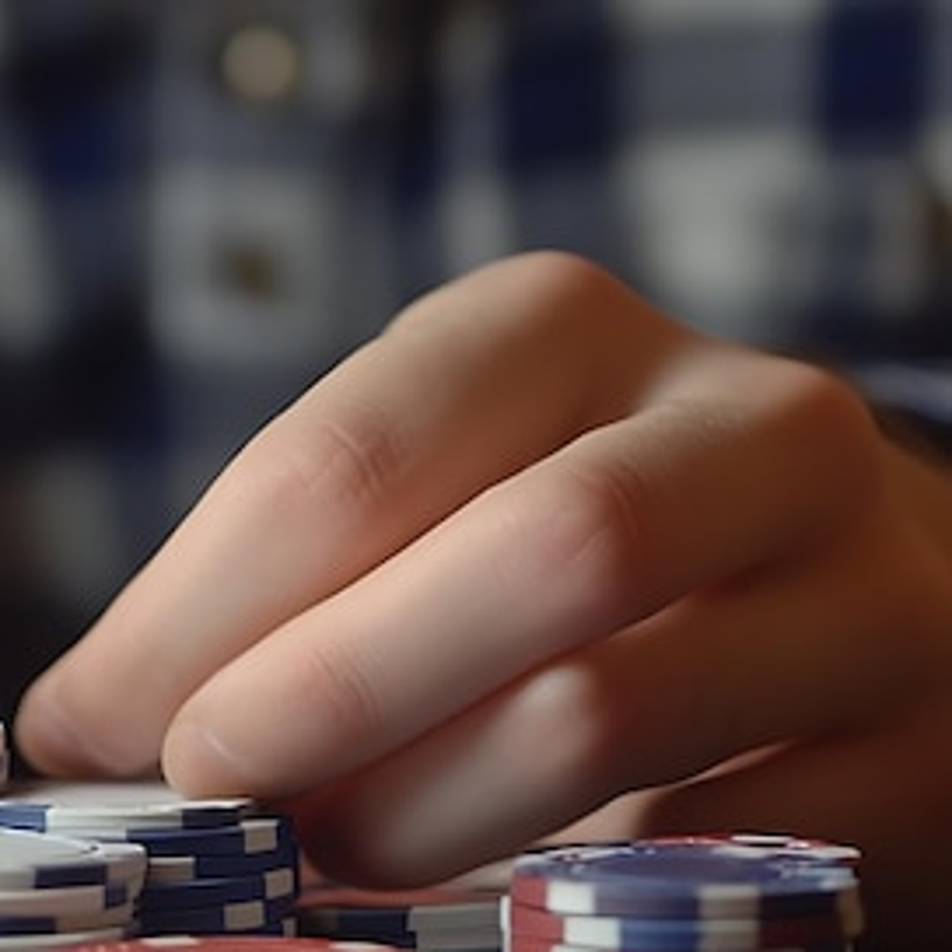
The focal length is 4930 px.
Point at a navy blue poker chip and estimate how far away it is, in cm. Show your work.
Pixel: (687, 880)
Edge pixels: (512, 880), (859, 880)
Size in the image = 859 - 512 = 347 px
Actual size: about 3.7 cm
Distance = focal length * actual size / size in the image = 4930 * 3.7 / 347 = 52.6 cm
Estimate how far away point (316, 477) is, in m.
0.60
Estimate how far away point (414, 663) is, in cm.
57.8
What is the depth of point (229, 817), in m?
0.58
